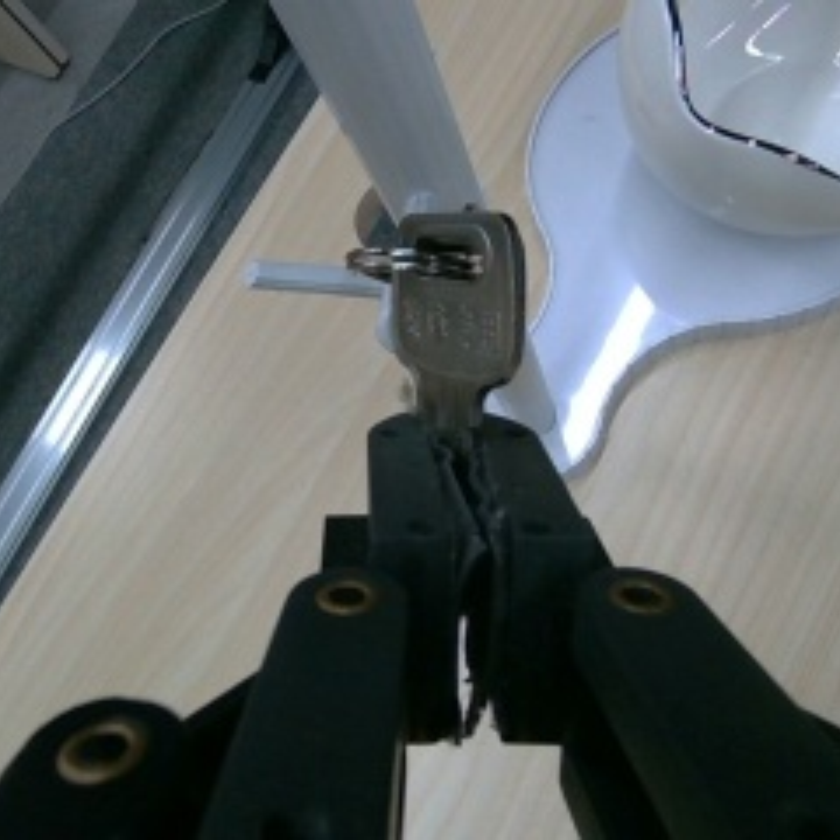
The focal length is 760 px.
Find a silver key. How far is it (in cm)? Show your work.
Pixel: (460, 288)
Endpoints: (458, 215), (458, 428)
Size in the image = 428 - 215 = 213 px
True size ~ 3.1 cm
Distance = focal length * true size / size in the image = 760 * 3.1 / 213 = 11.1 cm
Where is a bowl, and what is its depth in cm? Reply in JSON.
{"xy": [813, 110], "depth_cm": 31.7}
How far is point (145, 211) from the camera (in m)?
1.220
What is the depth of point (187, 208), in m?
1.194
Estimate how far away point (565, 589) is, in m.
0.078
